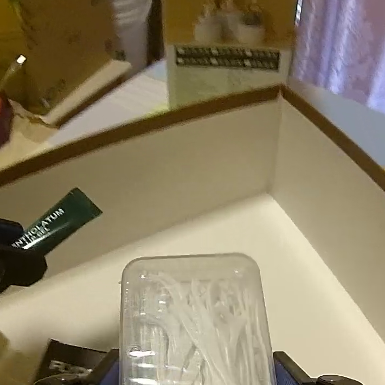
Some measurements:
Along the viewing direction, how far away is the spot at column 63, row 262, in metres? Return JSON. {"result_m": 0.304}
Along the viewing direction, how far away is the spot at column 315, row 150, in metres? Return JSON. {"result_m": 0.281}
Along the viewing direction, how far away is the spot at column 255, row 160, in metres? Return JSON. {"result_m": 0.324}
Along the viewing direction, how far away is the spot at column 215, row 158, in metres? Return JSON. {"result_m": 0.306}
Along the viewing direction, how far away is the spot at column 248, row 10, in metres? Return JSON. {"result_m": 0.363}
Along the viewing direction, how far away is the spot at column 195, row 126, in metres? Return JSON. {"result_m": 0.279}
